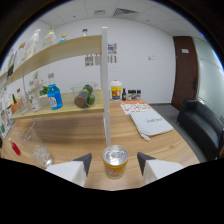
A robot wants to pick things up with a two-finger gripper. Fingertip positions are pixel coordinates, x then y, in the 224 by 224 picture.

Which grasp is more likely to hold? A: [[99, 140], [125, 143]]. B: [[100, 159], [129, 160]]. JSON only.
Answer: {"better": "B", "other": "misses"}

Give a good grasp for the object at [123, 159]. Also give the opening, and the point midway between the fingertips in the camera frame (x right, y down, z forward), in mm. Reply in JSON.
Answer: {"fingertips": [[99, 160], [131, 161]], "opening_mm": 74, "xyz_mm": [7, 111, 176]}

